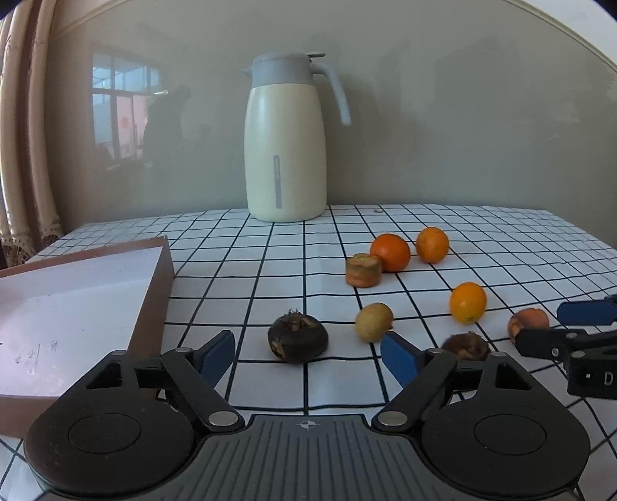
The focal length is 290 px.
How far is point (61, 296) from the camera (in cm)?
24.2
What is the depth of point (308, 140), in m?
0.403
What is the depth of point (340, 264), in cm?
31.3
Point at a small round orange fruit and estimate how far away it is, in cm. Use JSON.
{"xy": [431, 242], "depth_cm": 29.0}
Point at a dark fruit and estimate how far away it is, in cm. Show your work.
Pixel: (296, 338)
Endpoints: (273, 352), (320, 323)
Apparent size = sqrt((320 - 273)^2 + (352 - 323)^2) = 55 px
Real size: about 3.6 cm
Depth = focal length * real size / apparent size = 290 * 3.6 / 55 = 19.0 cm
